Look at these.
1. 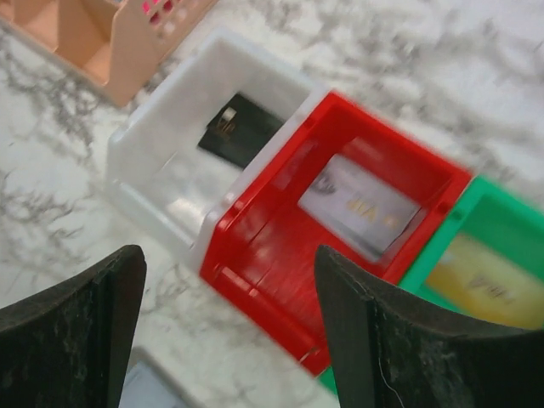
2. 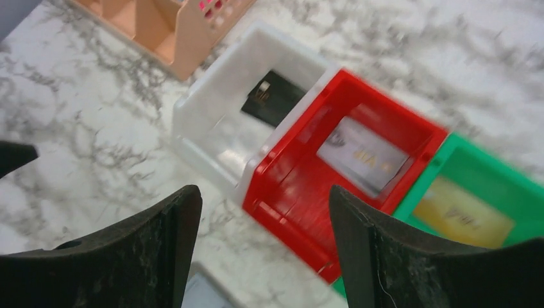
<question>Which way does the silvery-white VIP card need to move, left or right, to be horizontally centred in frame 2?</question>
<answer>Left.</answer>
